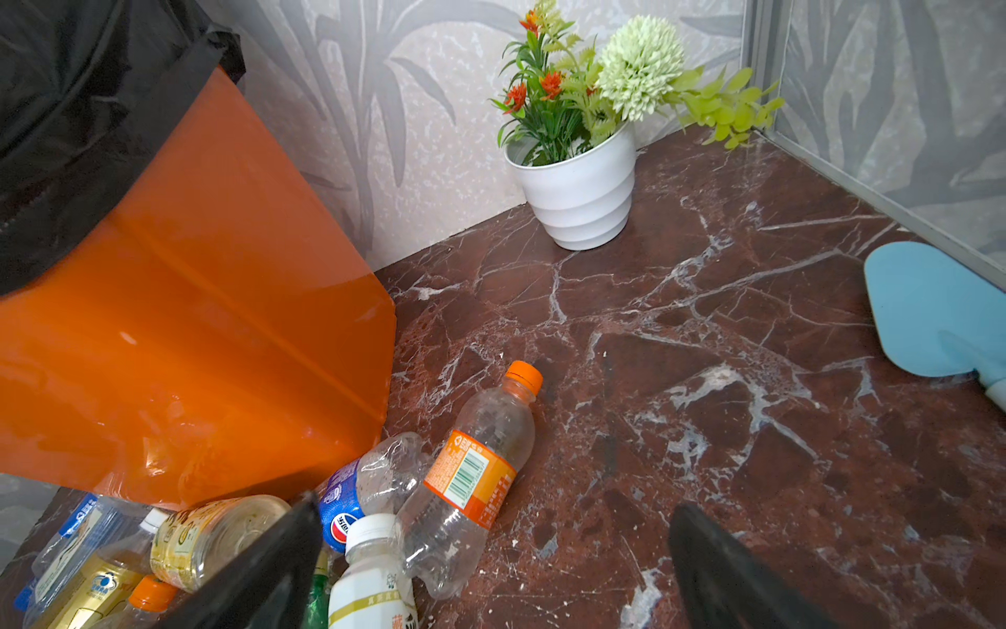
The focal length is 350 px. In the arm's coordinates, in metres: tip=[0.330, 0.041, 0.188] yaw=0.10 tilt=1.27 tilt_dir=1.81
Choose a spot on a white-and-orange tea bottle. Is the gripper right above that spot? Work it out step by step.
White-and-orange tea bottle: at (448, 514)
Where the gripper would land: (607, 609)
Error right in the image ≈ -0.081 m
Error up in the image ≈ 0.044 m
Image right, in the arm's axes = (cos(yaw), sin(yaw)) = (cos(0.10), sin(0.10)) = (0.995, 0.100)
Image up, in the arm's axes = (-sin(yaw), cos(yaw)) = (-0.100, 0.995)
Move = error right × image right + error up × image up = -0.081 × (0.995, 0.100) + 0.044 × (-0.100, 0.995) = (-0.085, 0.036) m
Target = tip + move = (0.330, 0.041) + (-0.085, 0.036) = (0.245, 0.077) m
Length of the move = √((-0.085)² + 0.036²) = 0.092 m
Lined up (within 0.02 m)? 0.092 ≥ 0.02, so no
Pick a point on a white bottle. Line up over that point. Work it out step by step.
White bottle: at (372, 601)
Where the gripper would land: (607, 609)
Error right in the image ≈ -0.132 m
Error up in the image ≈ 0.004 m
Image right, in the arm's axes = (cos(yaw), sin(yaw)) = (cos(0.10), sin(0.10)) = (0.995, 0.100)
Image up, in the arm's axes = (-sin(yaw), cos(yaw)) = (-0.100, 0.995)
Move = error right × image right + error up × image up = -0.132 × (0.995, 0.100) + 0.004 × (-0.100, 0.995) = (-0.132, -0.009) m
Target = tip + move = (0.330, 0.041) + (-0.132, -0.009) = (0.198, 0.032) m
Length of the move = √((-0.132)² + (-0.009)²) = 0.132 m
Lined up before the move (within 0.02 m)? 0.132 ≥ 0.02, so no
